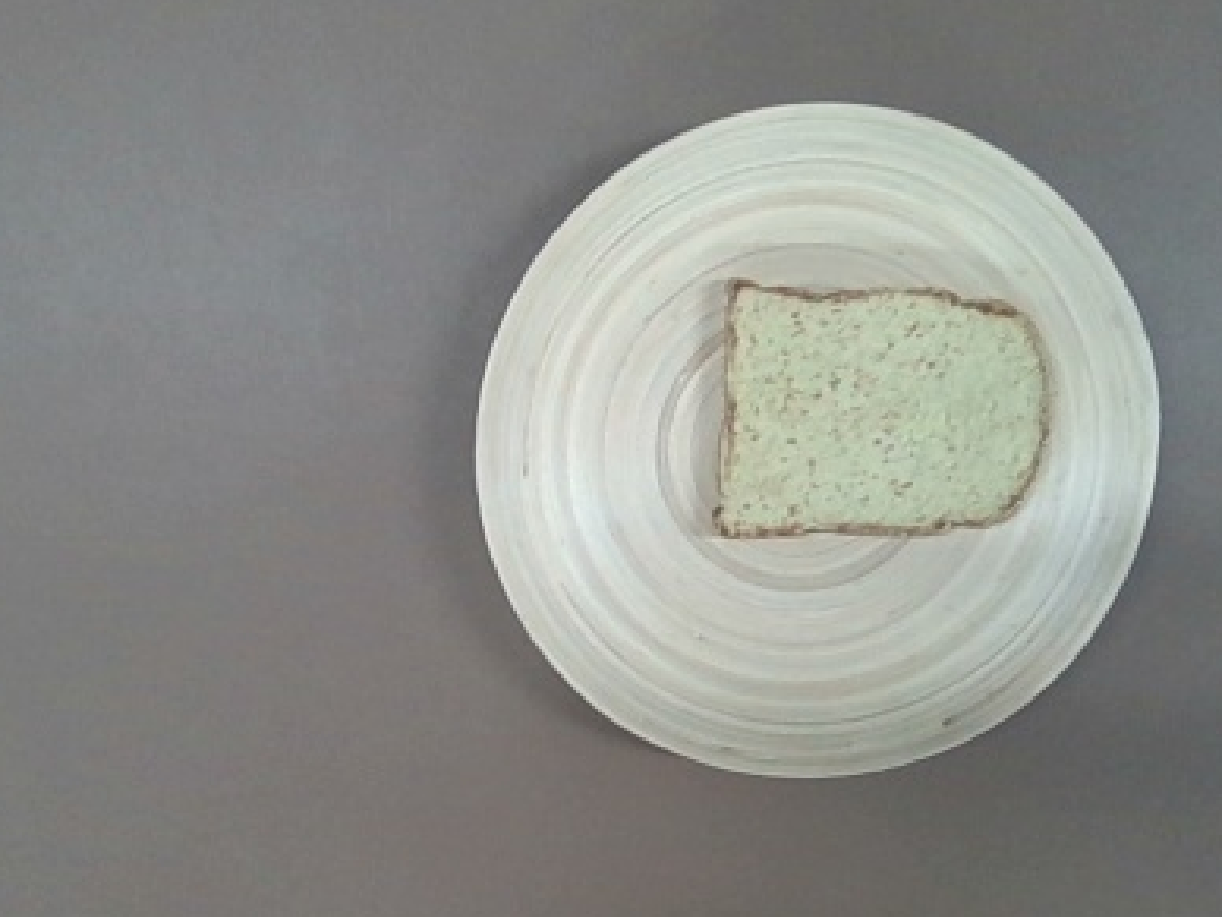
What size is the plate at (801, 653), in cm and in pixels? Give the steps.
True size ≈ 30.1 cm
Edges: (477, 441), (1157, 441)
Size in pixels = 1157 - 477 = 680 px
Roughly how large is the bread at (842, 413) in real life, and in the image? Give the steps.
True size ≈ 14.2 cm
Edges: (724, 408), (1048, 424)
Size in pixels = √((1048 - 724)² + (424 - 408)²) = 324 px
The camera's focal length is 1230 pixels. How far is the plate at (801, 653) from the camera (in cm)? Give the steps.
Depth = focal length × true size / size in pixels = 1230 × 30.1 / 680 = 54.4 cm
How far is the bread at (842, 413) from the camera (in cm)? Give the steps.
Depth = focal length × true size / size in pixels = 1230 × 14.2 / 324 = 53.9 cm
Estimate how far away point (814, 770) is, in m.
0.578
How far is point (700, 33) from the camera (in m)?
0.558
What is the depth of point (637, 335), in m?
0.564
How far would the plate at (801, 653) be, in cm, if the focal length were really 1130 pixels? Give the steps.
Depth = focal length × true size / size in pixels = 1130 × 30.1 / 680 = 50.0 cm
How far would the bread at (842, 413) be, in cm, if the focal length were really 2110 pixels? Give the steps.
Depth = focal length × true size / size in pixels = 2110 × 14.2 / 324 = 92.5 cm
